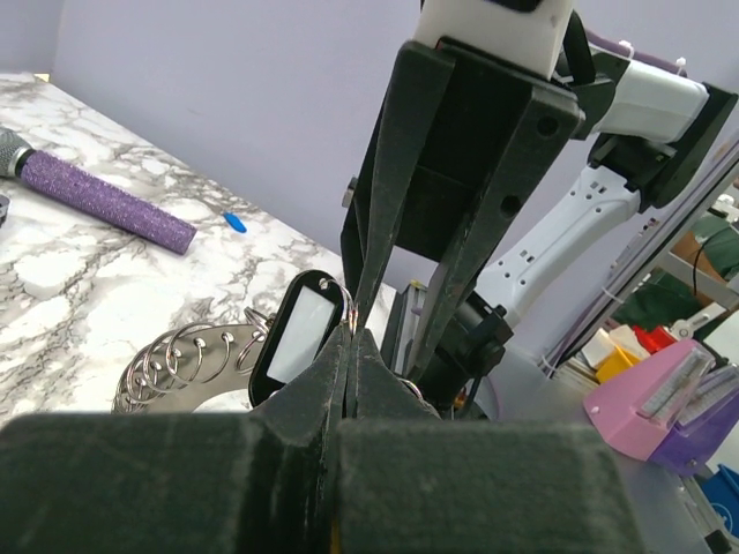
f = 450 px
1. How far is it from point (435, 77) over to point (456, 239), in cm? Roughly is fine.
about 7cm
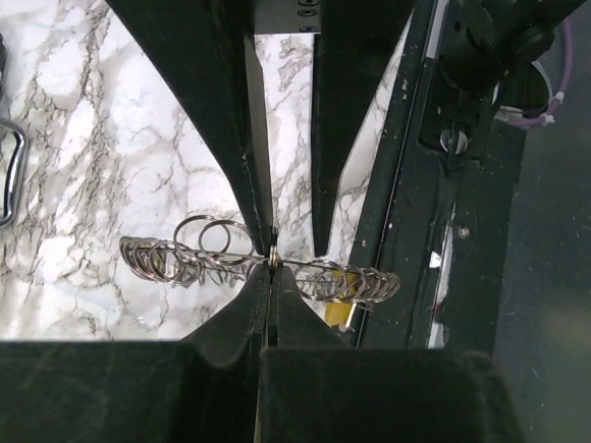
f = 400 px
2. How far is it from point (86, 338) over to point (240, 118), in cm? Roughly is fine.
about 32cm
